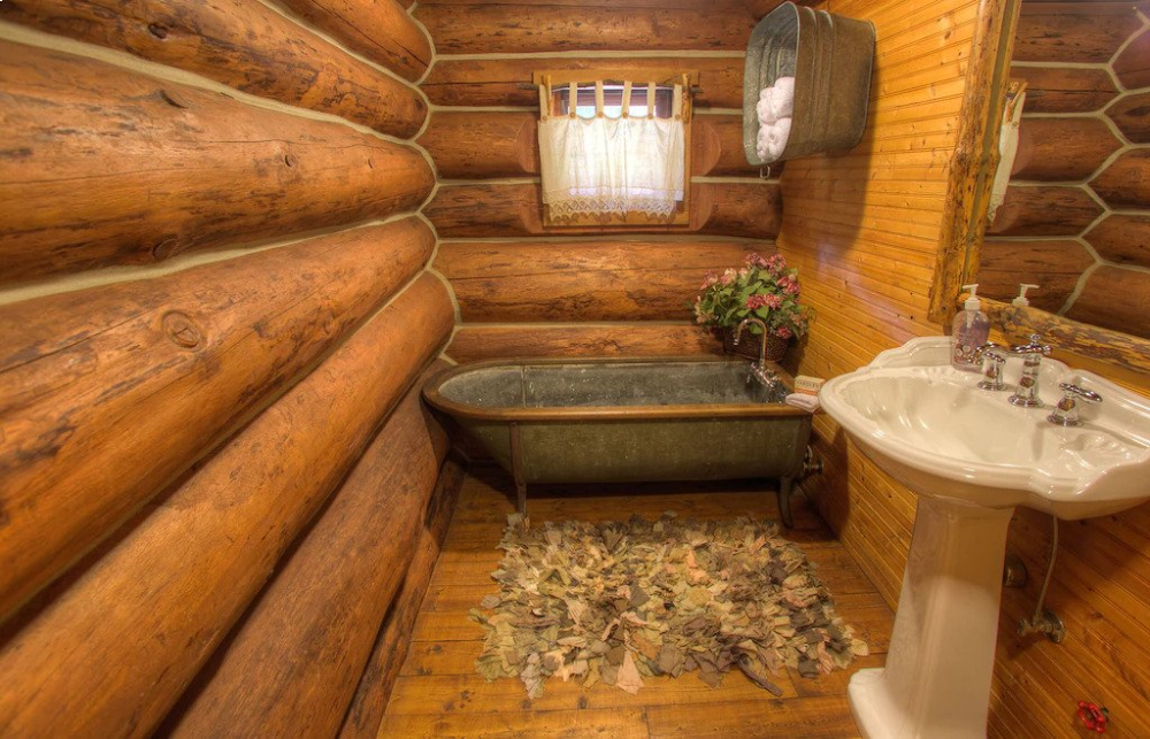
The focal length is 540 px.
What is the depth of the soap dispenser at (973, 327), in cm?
156.0
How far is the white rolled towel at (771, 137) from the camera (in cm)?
243.6
